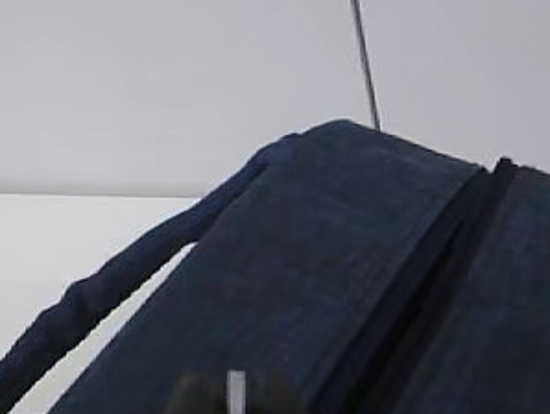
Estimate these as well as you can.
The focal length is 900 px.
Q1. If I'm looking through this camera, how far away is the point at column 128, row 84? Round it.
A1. ~56 cm.

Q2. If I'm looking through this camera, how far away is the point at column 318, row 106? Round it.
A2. ~52 cm.

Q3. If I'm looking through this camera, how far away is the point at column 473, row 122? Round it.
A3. ~50 cm.

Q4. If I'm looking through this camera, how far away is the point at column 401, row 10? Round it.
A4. ~47 cm.

